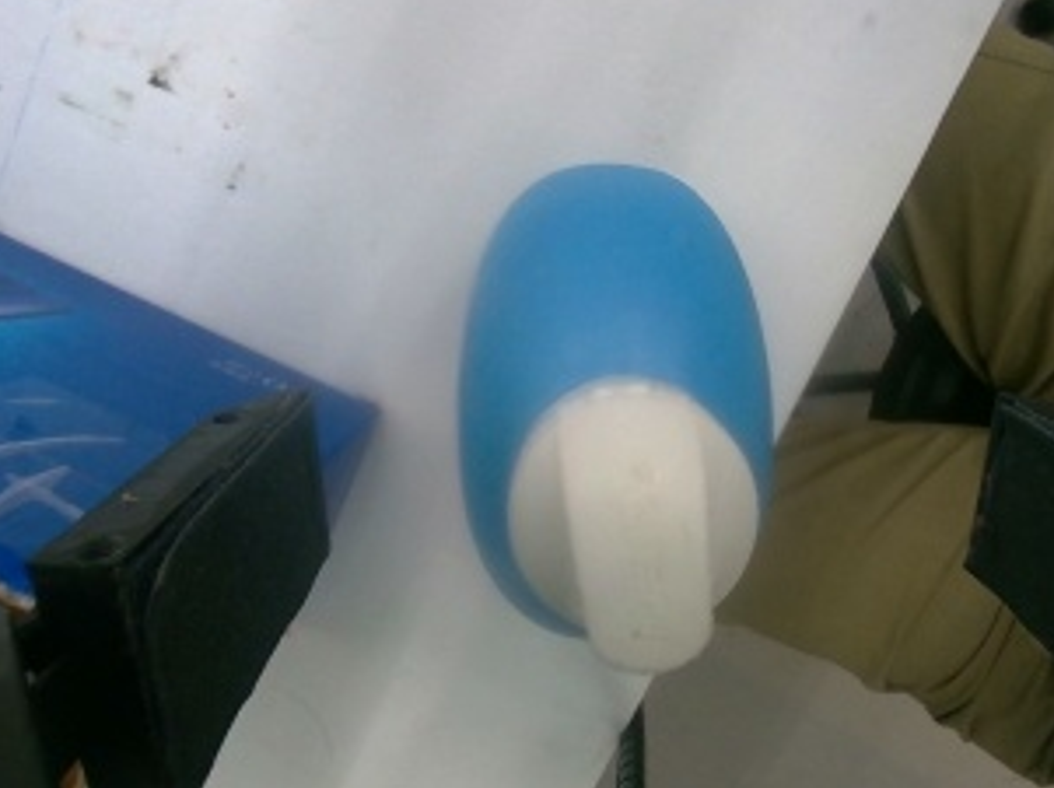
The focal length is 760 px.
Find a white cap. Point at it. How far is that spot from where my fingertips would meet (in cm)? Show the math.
Where the fingertips would meet: pixel (637, 422), depth ≈ 11.4 cm
White cap: pixel (635, 506), depth ≈ 9.0 cm
Ahead = object depth − fingertip depth = 9.0 − 11.4 = -2.4 cm
Right of the fingertips ≈ -0.2 cm
Down from the fingertips ≈ 0.8 cm
Straight-line distance = √(ahead² + right² + down²) = √((-2.4)² + (-0.2)² + 0.8²) = 2.5 cm
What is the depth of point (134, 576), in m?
0.062
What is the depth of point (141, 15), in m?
0.261
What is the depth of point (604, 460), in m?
0.093
